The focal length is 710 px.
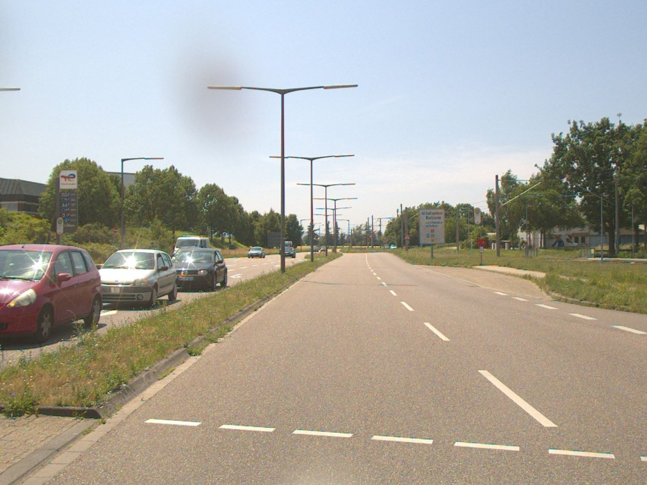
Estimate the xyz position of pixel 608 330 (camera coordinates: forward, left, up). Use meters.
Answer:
(13.91, -5.62, -1.65)

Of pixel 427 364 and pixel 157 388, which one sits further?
pixel 427 364

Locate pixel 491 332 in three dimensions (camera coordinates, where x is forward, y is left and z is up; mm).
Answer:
(13161, -3123, -1590)

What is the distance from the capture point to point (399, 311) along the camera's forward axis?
17829mm

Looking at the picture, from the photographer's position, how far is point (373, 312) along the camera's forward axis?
17.3m

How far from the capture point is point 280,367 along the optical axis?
9213mm

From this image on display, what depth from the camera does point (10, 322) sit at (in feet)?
35.8

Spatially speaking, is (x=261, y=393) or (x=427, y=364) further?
(x=427, y=364)

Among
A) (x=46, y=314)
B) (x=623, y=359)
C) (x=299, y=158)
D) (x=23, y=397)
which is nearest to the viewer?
(x=23, y=397)

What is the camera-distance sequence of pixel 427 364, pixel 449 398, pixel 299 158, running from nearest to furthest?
pixel 449 398 < pixel 427 364 < pixel 299 158

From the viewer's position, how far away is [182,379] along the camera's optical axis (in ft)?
27.5

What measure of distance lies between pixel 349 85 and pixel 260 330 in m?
23.4

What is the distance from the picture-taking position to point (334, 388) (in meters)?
7.81

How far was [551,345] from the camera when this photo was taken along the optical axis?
37.5 feet

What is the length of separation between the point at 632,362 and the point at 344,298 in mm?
12991

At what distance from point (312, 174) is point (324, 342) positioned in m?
50.3

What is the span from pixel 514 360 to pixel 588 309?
32.5 feet

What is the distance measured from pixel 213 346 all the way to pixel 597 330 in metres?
7.61

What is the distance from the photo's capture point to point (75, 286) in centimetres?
1268

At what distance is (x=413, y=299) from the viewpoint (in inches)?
866

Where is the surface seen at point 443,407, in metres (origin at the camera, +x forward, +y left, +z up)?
(6.94, -1.17, -1.54)

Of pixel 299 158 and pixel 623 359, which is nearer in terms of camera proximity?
pixel 623 359

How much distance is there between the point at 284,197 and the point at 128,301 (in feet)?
59.2
